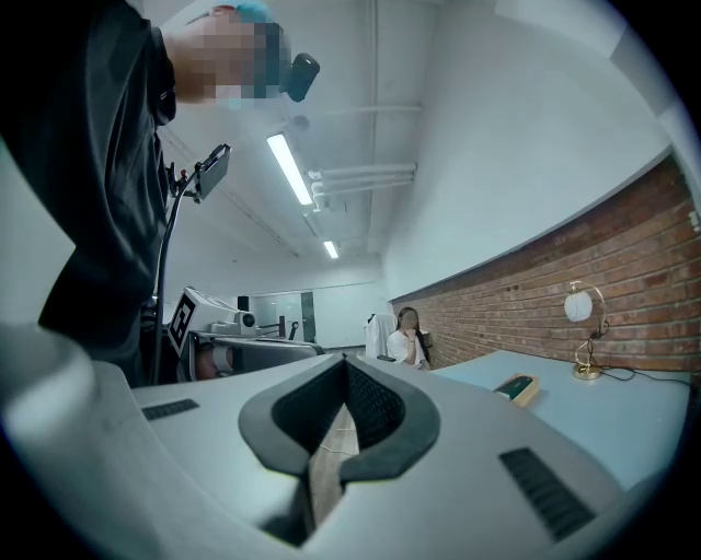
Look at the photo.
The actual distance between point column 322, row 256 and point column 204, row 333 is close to 5.50m.
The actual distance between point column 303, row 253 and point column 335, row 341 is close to 3.10m.
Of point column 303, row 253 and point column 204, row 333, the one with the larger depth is point column 303, row 253.
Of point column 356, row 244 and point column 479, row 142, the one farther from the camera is point column 356, row 244.
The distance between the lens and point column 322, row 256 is 5.56m.
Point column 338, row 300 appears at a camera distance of 5.24m.
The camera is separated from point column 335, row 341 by 4.94m.
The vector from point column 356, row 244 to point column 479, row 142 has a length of 4.18m.
